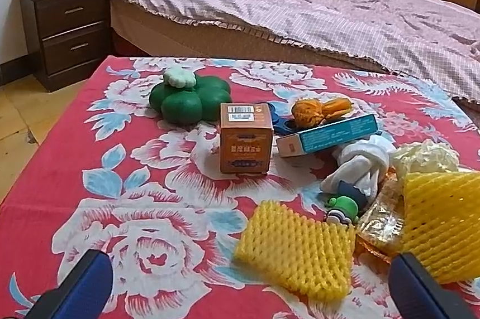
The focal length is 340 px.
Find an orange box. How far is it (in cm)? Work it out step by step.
Position in the image: (246, 138)
Edges: (246, 104), (246, 174)
Size in the image = 174 - 104 = 70 px
Real size ≈ 6.3 cm
Depth = focal length · real size / size in the image = 340 · 6.3 / 70 = 30.6 cm
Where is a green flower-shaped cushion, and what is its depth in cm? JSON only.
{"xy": [189, 99], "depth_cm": 35.9}
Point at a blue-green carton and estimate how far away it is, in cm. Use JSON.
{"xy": [326, 134], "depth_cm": 30.0}
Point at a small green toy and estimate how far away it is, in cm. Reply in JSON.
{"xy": [342, 204], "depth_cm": 26.4}
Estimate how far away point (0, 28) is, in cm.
137.1
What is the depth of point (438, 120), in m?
0.44
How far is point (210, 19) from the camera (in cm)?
112.9
